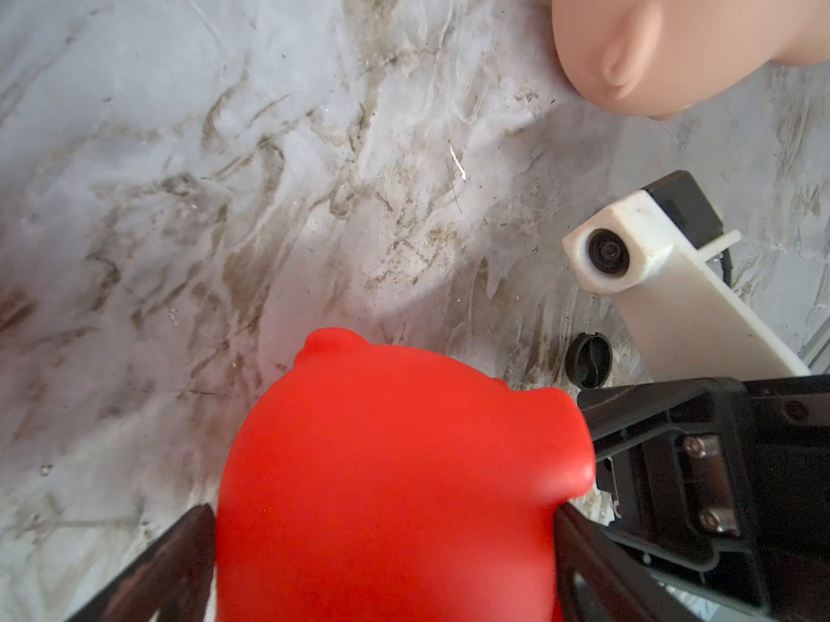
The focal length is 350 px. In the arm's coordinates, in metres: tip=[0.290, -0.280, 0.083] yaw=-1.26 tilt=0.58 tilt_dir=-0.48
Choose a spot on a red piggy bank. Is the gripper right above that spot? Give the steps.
Red piggy bank: pixel (402, 471)
Where the gripper would land: (384, 521)
Error right in the image ≈ -0.002 m
Error up in the image ≈ 0.020 m
Image right, in the arm's axes = (cos(yaw), sin(yaw)) = (cos(-1.26), sin(-1.26)) = (0.306, -0.952)
Image up, in the arm's axes = (-sin(yaw), cos(yaw)) = (0.952, 0.306)
Move = error right * image right + error up * image up = -0.002 * (0.306, -0.952) + 0.020 * (0.952, 0.306) = (0.018, 0.008) m
Goal = tip + move = (0.290, -0.280) + (0.018, 0.008) = (0.308, -0.272) m
Length of the move = sqrt(0.018^2 + 0.008^2) = 0.01970 m
Lined up (within 0.02 m)? 0.01970 < 0.02, so yes
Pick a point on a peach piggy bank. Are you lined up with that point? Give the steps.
Peach piggy bank: pixel (648, 55)
Where the gripper would land: (384, 521)
Error right in the image ≈ 0.118 m
Error up in the image ≈ 0.147 m
Image right, in the arm's axes = (cos(yaw), sin(yaw)) = (cos(-1.26), sin(-1.26)) = (0.306, -0.952)
Image up, in the arm's axes = (-sin(yaw), cos(yaw)) = (0.952, 0.306)
Move = error right * image right + error up * image up = 0.118 * (0.306, -0.952) + 0.147 * (0.952, 0.306) = (0.176, -0.067) m
Goal = tip + move = (0.290, -0.280) + (0.176, -0.067) = (0.466, -0.347) m
Length of the move = sqrt(0.176^2 + (-0.067)^2) = 0.188 m
Lined up (within 0.02 m)? 0.188 >= 0.02, so no
